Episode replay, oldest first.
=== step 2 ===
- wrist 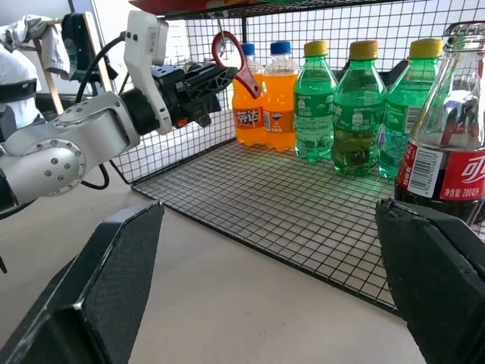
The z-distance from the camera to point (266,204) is 35 cm.
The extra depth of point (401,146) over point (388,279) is 25 cm.
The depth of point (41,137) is 26 cm.
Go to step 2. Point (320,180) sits 38 cm from the camera.
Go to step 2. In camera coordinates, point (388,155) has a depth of 35 cm.
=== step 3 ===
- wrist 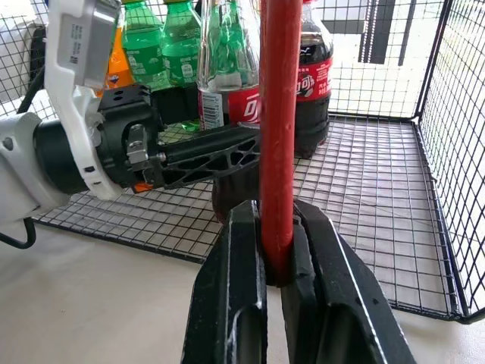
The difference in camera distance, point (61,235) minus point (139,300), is 6 cm.
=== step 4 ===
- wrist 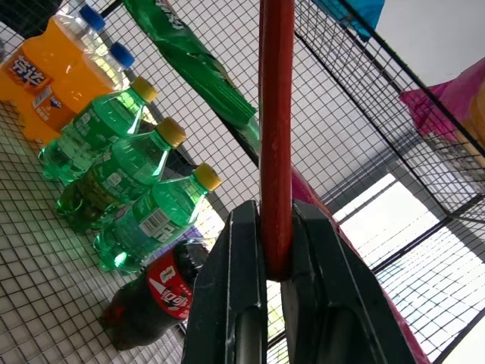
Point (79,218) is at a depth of 31 cm.
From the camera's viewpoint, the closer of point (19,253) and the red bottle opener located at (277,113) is the red bottle opener located at (277,113).
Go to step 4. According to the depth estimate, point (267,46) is 7 cm from the camera.
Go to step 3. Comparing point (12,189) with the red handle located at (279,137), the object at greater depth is point (12,189).
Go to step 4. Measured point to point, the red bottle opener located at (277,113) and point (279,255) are 3 cm apart.
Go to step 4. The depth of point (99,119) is 32 cm.
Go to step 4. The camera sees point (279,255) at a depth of 7 cm.
